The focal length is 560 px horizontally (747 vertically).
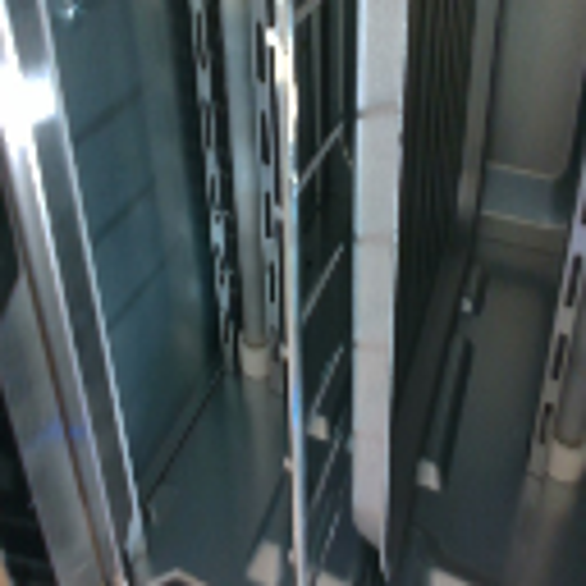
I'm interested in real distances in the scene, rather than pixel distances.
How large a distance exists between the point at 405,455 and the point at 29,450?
12.7cm

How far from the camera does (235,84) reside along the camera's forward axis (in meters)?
0.205

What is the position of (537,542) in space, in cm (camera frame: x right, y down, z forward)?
(8.6, 6.6, 20.1)

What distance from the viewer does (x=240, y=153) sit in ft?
0.704

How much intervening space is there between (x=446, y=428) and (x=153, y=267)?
0.412 ft

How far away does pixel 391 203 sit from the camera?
0.433 ft

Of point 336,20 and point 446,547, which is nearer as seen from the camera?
point 446,547

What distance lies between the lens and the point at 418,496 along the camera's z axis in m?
0.213

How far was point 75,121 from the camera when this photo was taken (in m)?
0.158

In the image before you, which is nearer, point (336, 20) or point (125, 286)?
point (125, 286)

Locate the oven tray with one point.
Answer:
(322,299)

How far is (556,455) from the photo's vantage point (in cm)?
21.6

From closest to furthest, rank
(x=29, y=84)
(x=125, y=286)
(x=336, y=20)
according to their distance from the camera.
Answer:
(x=29, y=84), (x=125, y=286), (x=336, y=20)

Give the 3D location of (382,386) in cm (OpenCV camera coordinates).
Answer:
(2.3, 1.9, 15.0)

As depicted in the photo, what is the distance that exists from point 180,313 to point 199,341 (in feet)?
0.061

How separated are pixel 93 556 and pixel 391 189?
0.136m

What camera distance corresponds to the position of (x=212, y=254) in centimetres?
23.7

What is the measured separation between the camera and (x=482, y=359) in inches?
10.24
